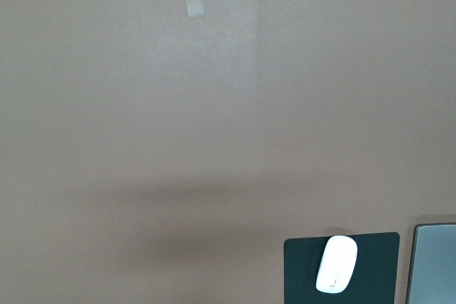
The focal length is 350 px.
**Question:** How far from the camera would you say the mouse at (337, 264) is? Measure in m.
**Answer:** 0.624 m

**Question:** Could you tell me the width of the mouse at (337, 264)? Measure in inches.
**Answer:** 2.4 in

